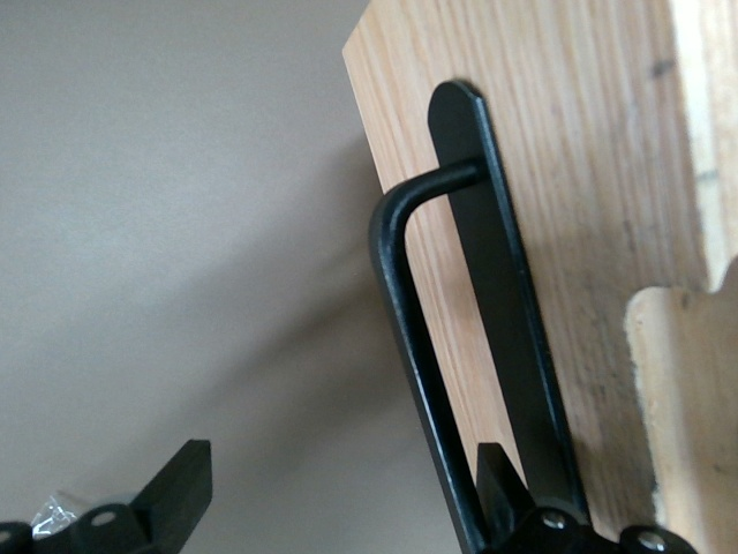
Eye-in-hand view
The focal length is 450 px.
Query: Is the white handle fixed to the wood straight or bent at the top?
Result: It's black, and bent at the top.
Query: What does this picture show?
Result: A gripper's dark jaws are near a handle mounted on a piece of light wood, with a plain greyish surface behind.
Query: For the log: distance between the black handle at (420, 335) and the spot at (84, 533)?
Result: 8.7 centimetres.
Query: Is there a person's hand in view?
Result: No, there is no hand in view.
